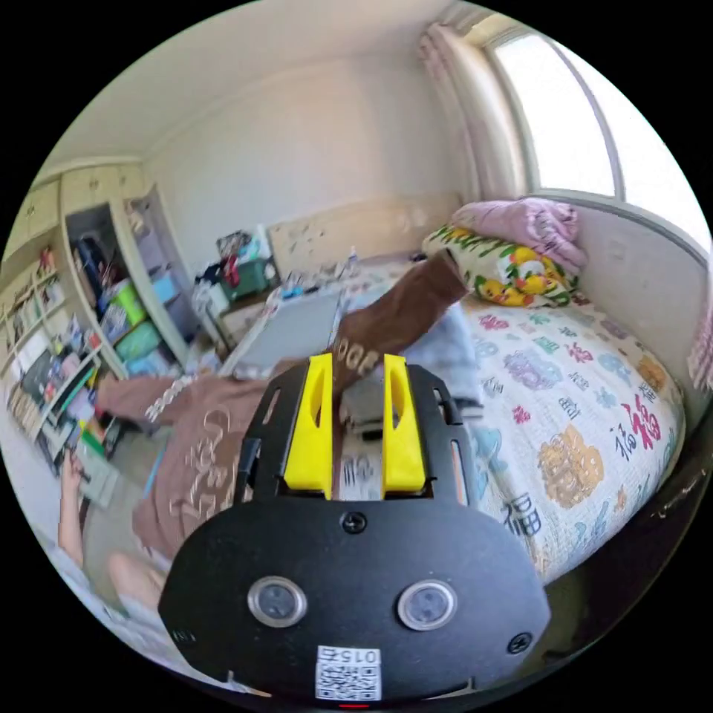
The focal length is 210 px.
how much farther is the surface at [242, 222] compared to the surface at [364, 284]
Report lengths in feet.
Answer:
About 1.1 ft.
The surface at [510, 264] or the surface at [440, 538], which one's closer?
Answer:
The surface at [440, 538].
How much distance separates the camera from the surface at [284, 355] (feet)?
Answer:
About 2.9 ft.
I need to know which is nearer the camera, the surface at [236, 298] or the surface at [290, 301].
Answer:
The surface at [290, 301].
